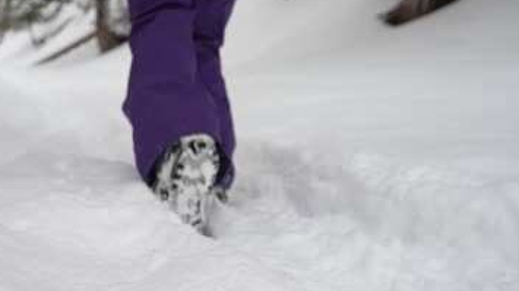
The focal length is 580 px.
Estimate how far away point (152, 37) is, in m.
1.325
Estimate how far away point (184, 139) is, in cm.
127.0
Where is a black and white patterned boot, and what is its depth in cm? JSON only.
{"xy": [187, 177], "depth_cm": 127.2}
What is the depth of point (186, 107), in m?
1.285
